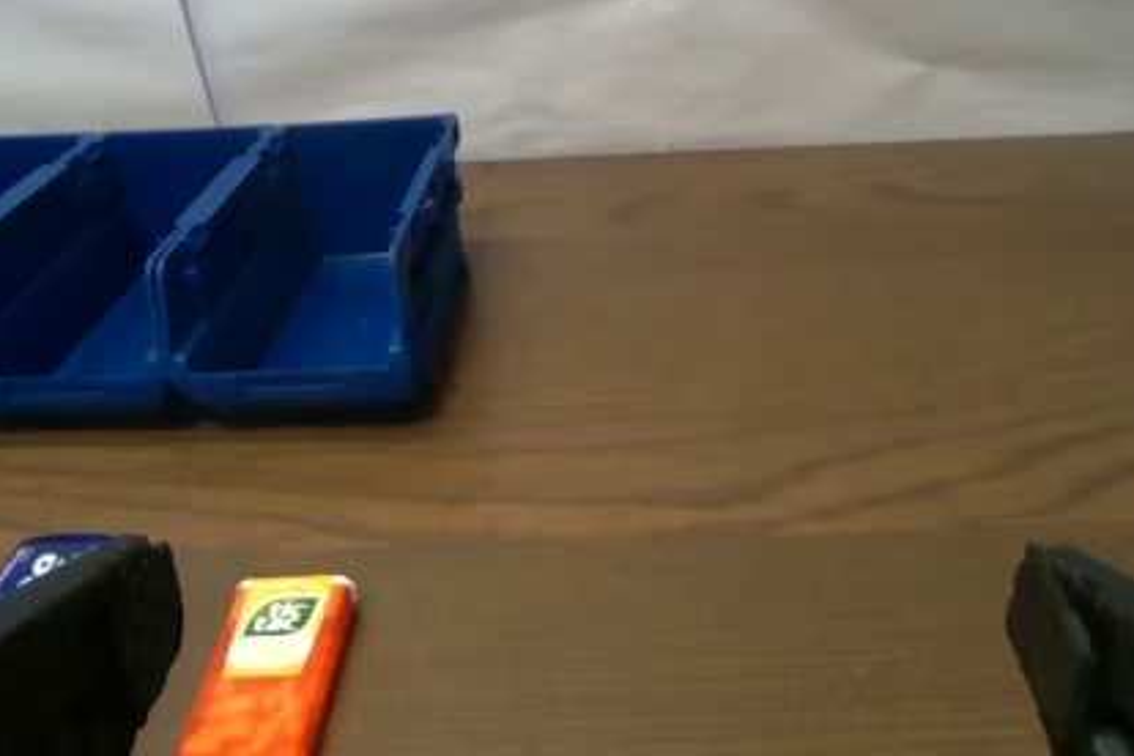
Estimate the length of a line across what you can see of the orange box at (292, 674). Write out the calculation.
Actual size: about 3.8 cm
Opposite edges: (216, 652), (336, 688)
Size in pixels = sqrt((336 - 216)^2 + (688 - 652)^2) = 125 px
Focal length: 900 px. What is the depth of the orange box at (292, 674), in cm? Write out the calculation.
Depth = focal length * actual size / size in pixels = 900 * 3.8 / 125 = 27.4 cm
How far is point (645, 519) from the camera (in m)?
0.325
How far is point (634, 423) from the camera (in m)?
0.372
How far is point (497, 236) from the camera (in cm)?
51.6
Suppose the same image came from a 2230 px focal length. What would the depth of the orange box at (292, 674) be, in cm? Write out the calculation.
Depth = focal length * actual size / size in pixels = 2230 * 3.8 / 125 = 67.8 cm
